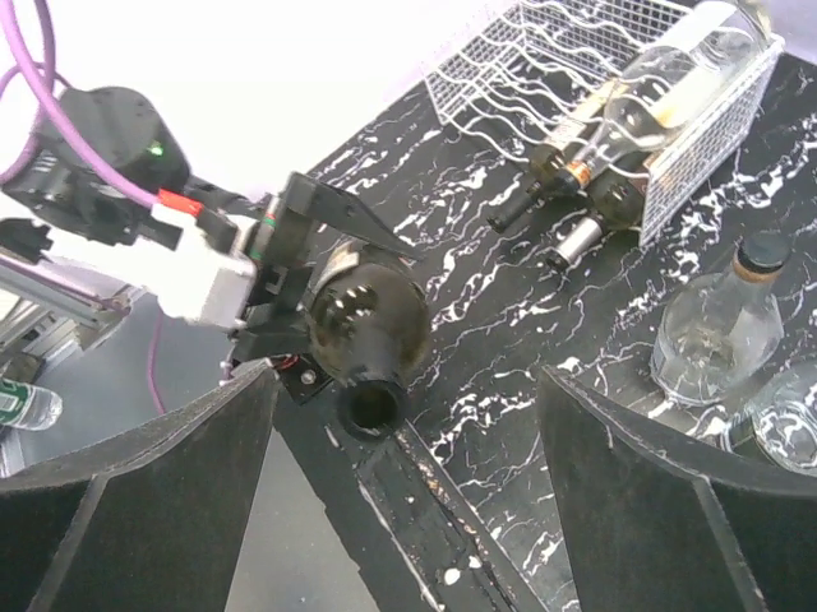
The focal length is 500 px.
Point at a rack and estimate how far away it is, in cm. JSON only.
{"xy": [524, 60], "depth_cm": 80.1}
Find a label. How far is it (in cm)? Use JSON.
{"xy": [687, 32], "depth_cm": 48.5}
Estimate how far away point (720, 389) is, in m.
0.46
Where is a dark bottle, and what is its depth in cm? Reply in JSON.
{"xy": [370, 319], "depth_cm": 26.5}
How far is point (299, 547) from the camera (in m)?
0.59
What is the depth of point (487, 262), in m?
0.67
